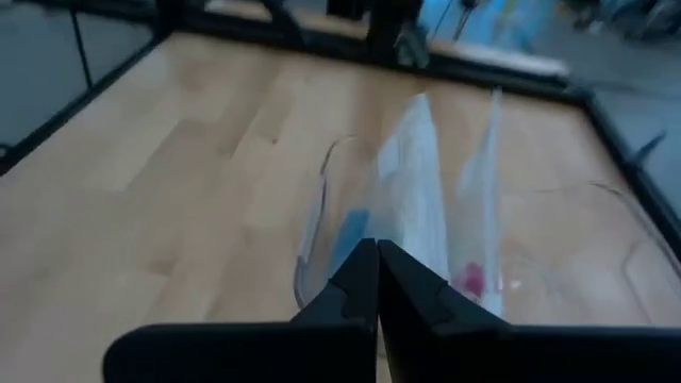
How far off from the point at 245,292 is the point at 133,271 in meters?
0.097

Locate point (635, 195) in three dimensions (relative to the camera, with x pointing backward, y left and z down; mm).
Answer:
(-454, -389, 3)

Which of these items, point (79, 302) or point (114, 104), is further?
point (114, 104)

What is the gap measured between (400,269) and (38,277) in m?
0.331

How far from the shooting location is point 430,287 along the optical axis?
71 millimetres

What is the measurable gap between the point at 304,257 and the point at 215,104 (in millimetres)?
268

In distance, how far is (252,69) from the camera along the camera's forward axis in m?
0.538

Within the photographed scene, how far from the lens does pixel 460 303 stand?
0.065 m

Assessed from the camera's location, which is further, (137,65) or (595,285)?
(137,65)

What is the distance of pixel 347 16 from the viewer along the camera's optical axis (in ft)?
2.391

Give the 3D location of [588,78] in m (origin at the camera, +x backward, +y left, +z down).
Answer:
(-2.700, -1.941, -0.910)

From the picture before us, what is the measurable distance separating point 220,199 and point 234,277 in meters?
0.093

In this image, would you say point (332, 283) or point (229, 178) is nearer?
point (332, 283)

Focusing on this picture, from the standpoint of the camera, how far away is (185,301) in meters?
0.280

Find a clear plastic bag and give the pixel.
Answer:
(419,182)

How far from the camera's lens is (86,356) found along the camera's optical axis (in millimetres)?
243

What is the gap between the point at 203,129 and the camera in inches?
16.88

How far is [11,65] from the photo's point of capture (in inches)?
18.23
